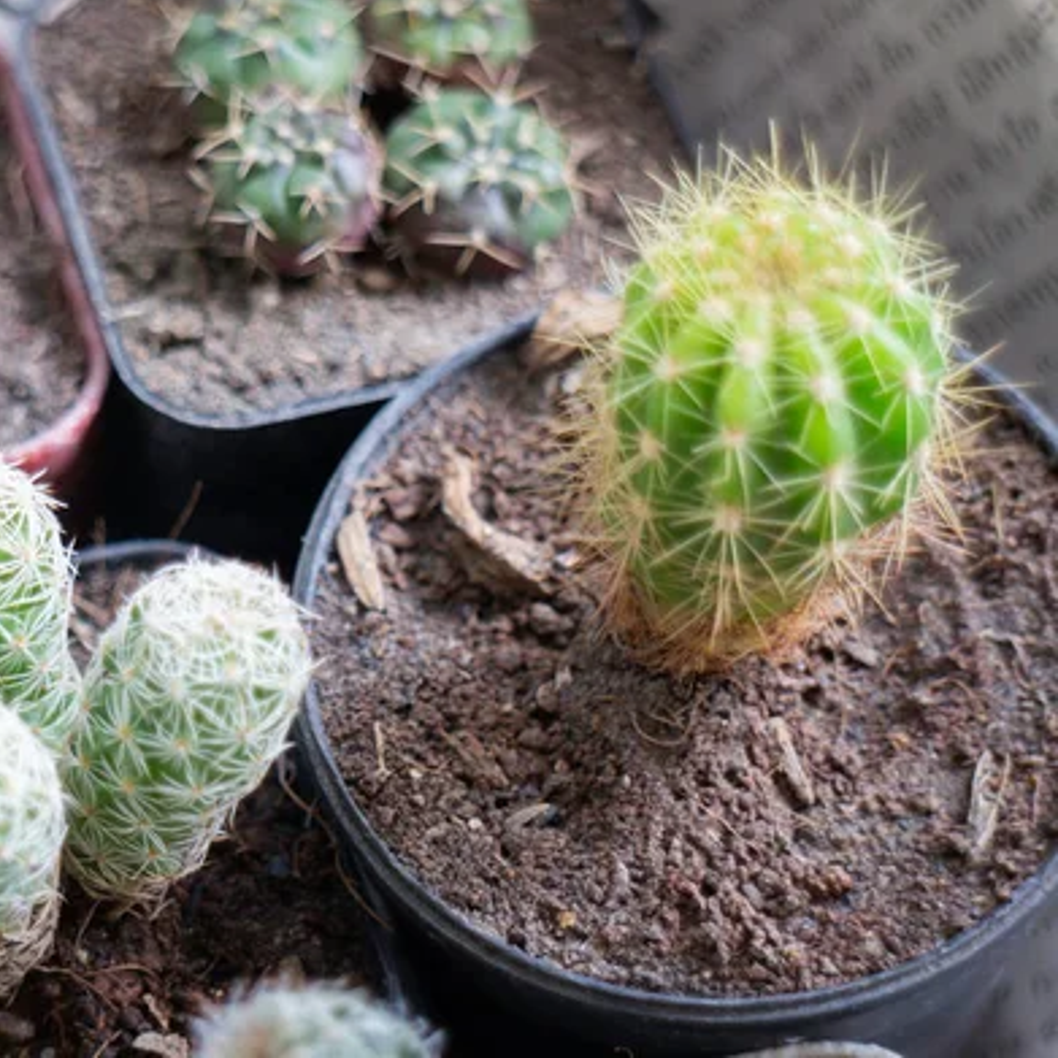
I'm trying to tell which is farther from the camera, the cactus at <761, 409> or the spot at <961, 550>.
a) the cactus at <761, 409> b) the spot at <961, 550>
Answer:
b) the spot at <961, 550>
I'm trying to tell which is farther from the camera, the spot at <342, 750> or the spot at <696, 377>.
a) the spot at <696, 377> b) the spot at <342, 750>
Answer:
b) the spot at <342, 750>
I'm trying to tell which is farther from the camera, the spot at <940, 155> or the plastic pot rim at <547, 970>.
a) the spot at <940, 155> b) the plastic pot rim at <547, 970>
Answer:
a) the spot at <940, 155>
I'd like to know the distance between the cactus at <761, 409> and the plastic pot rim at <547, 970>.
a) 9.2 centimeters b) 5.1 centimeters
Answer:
b) 5.1 centimeters
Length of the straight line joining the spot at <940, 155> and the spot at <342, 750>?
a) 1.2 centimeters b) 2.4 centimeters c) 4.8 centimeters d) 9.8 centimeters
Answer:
d) 9.8 centimeters
